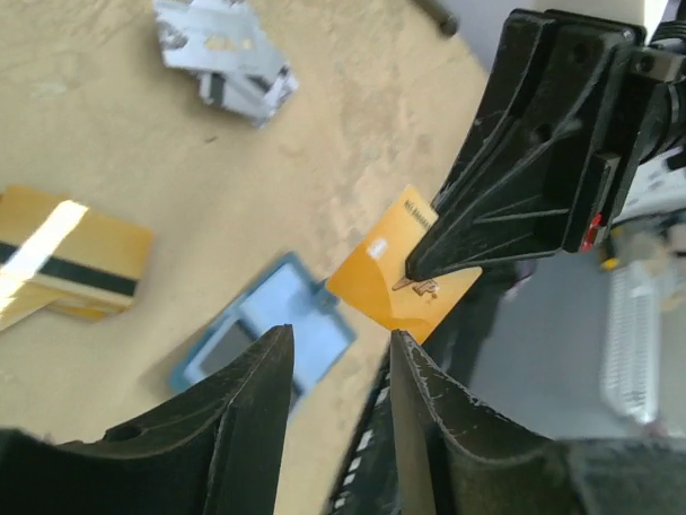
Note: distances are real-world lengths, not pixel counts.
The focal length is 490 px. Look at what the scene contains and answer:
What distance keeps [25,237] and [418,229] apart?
234 millimetres

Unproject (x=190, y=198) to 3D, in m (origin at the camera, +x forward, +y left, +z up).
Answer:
(0.392, 0.121, 0.047)

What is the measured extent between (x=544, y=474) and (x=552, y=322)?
72.0cm

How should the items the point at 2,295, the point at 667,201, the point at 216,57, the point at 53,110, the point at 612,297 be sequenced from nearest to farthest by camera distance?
1. the point at 2,295
2. the point at 53,110
3. the point at 216,57
4. the point at 667,201
5. the point at 612,297

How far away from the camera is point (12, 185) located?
295 mm

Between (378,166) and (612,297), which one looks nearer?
(378,166)

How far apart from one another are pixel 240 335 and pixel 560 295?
0.530 m

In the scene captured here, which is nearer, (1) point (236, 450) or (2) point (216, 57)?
(1) point (236, 450)

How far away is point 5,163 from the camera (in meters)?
0.318

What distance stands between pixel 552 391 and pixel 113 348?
558 mm

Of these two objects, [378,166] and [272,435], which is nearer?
[272,435]

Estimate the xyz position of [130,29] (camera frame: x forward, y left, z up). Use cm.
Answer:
(38.9, 16.7, 18.0)

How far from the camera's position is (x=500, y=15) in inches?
26.51

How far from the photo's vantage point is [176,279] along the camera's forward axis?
0.371 m

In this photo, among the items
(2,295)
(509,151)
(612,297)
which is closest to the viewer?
(509,151)

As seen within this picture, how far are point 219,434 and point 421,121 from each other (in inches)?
22.71

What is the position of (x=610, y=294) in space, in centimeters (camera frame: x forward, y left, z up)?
(82.9, -47.4, -6.4)

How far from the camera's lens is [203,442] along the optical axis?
0.069m

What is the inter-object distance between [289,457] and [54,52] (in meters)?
0.351

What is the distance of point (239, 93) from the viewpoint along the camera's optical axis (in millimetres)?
408

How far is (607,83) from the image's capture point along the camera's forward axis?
0.187m

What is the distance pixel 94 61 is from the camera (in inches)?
14.44

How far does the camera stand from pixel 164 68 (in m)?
0.400
